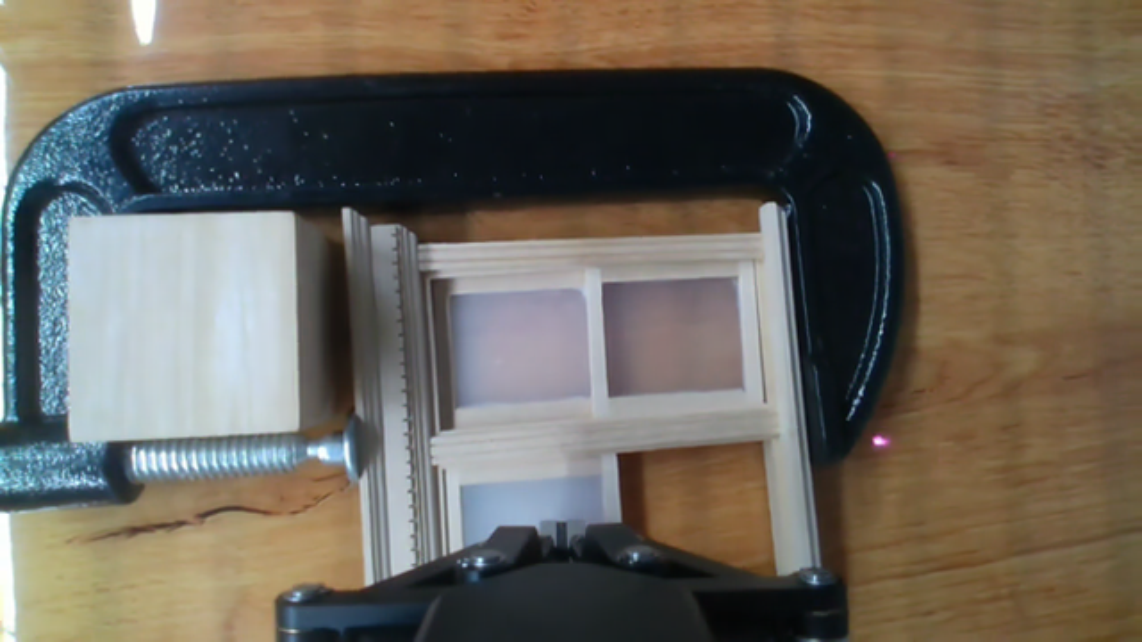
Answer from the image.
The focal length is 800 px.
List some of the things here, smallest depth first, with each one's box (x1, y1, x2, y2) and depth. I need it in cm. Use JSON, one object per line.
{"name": "wooden block", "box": [68, 212, 334, 442], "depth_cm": 22.0}
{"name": "miniature wooden window frame", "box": [344, 203, 819, 581], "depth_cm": 26.4}

